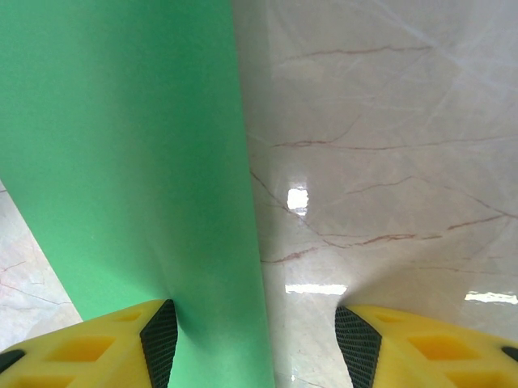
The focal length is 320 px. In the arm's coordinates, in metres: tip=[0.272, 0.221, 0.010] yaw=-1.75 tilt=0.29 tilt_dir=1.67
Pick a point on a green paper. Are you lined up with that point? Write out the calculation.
Green paper: at (125, 163)
Where the gripper would land: (260, 314)
Offset right in the image ≈ -0.034 m
Offset up in the image ≈ 0.045 m
Image right, in the arm's axes = (cos(yaw), sin(yaw)) = (cos(-1.75), sin(-1.75)) = (-0.178, -0.984)
Image up, in the arm's axes = (-sin(yaw), cos(yaw)) = (0.984, -0.178)
Move = offset right × image right + offset up × image up = -0.034 × (-0.178, -0.984) + 0.045 × (0.984, -0.178) = (0.050, 0.025) m
New position = tip + move = (0.272, 0.221) + (0.050, 0.025) = (0.322, 0.246) m
Length of the move = √(0.050² + 0.025²) = 0.056 m
Lined up (within 0.02 m)? 0.056 ≥ 0.02, so no
